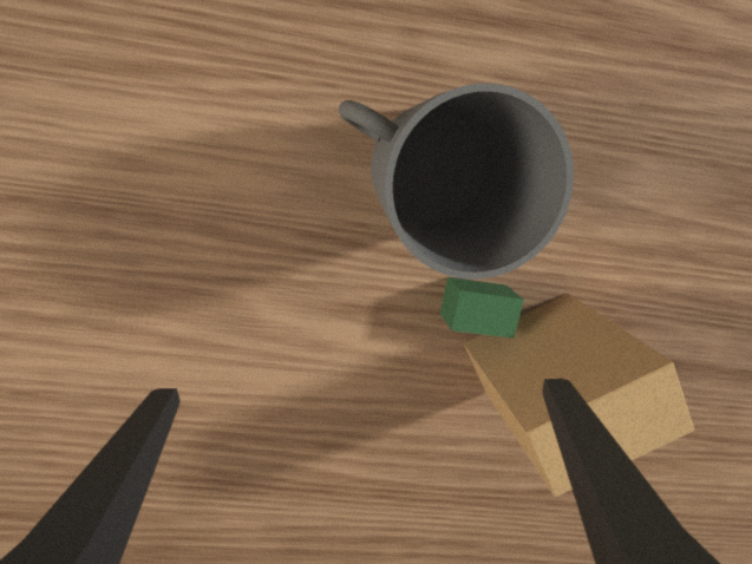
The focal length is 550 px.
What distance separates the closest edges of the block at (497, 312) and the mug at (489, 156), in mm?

38

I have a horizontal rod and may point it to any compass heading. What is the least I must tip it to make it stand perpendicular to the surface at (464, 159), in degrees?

90

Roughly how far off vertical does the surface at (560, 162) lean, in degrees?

3

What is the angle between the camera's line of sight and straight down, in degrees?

17

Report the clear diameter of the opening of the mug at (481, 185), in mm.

88

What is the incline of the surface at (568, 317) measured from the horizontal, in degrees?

90

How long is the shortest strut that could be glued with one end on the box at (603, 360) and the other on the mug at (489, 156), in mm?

87

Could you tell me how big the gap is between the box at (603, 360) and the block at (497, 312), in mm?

4

